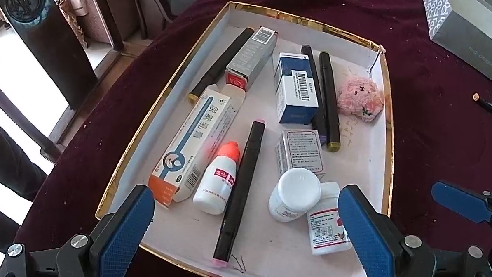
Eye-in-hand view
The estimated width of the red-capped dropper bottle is 1 inch.
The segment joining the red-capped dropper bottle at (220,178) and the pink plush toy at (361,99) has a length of 7 inches.
